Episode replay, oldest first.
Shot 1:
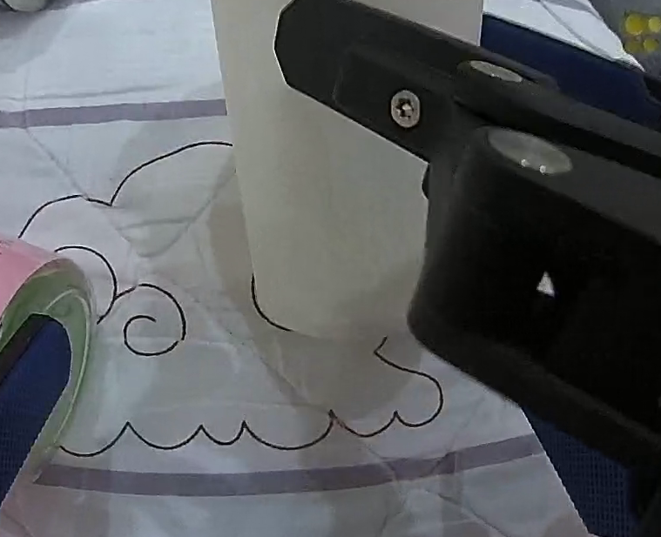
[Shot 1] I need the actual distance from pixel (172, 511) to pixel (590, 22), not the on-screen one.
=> Roughly 0.269 meters.
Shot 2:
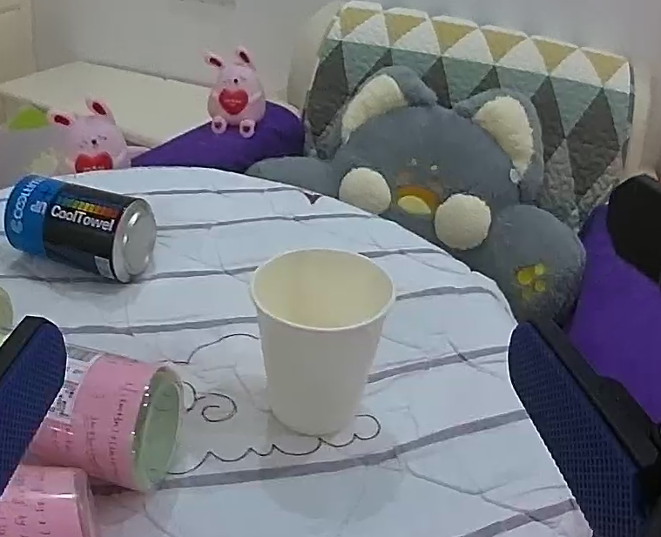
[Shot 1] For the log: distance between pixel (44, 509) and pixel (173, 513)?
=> That's roughly 0.041 meters.
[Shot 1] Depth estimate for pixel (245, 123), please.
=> 0.113 meters from the camera.
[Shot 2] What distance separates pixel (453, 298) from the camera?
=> The camera is 0.404 meters from pixel (453, 298).
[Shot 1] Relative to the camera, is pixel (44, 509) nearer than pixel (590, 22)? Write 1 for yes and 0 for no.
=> 1
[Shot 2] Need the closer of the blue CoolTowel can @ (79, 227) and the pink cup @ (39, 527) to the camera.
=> Looks like the pink cup.
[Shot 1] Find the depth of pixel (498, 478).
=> Approximately 0.160 meters.
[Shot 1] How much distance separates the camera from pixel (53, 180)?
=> Depth: 0.165 meters.
